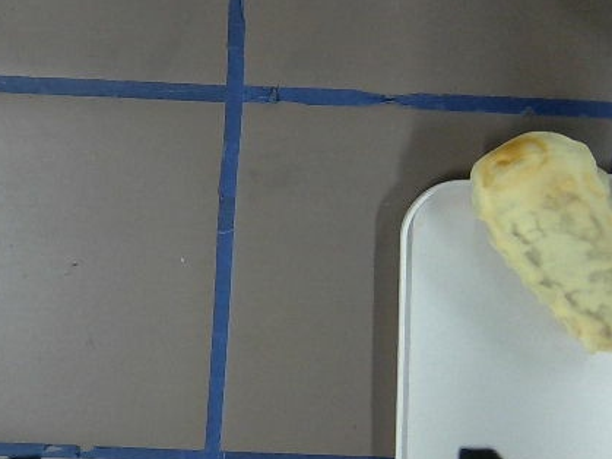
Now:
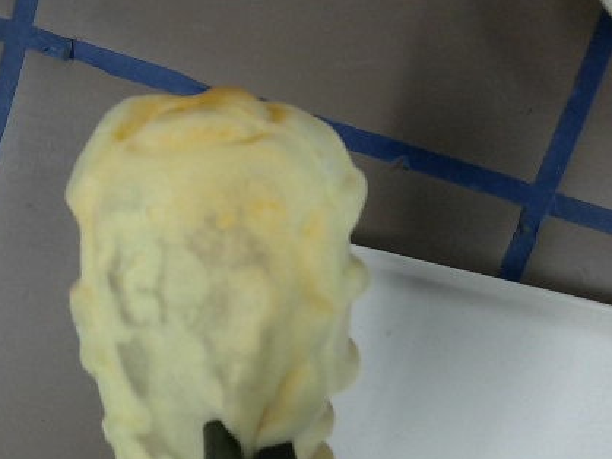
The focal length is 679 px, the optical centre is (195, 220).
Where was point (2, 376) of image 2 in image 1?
[272, 342]
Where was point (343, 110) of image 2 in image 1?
[480, 86]
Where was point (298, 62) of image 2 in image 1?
[441, 61]
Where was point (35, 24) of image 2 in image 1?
[245, 83]
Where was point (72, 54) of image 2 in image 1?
[278, 98]
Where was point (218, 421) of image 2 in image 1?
moved
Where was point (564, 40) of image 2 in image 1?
out of view
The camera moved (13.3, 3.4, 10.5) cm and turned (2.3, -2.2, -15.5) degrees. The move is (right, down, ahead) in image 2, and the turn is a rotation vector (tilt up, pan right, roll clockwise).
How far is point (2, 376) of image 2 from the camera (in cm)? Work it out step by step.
In image 1: (272, 342)
Lens distortion: small
Corrected for the turn = (272, 342) rotated by (-2.3, 2.2, 15.5) degrees = (259, 391)
Parallax in x = 259 - 2 = 257 px
Pixels from centre = 259 - 195 = 64 px
Depth = (focal length * move right - pixels from centre * move ahead) / parallax = (679 * 13.3 - 64 * 10.5) / 257 = (9030.7 - 672) / 257 = 8358.7 / 257 = 32.5 cm
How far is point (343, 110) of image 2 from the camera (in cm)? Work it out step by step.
In image 1: (480, 86)
Lens distortion: small
Corrected for the turn = (480, 86) rotated by (-2.3, 2.2, 15.5) degrees = (532, 197)
Parallax in x = 532 - 343 = 189 px
Pixels from centre = 532 - 195 = 337 px
Depth = (focal length * move right - pixels from centre * move ahead) / parallax = (679 * 13.3 - 337 * 10.5) / 189 = (9030.7 - 3538.5) / 189 = 5492.2 / 189 = 29.1 cm
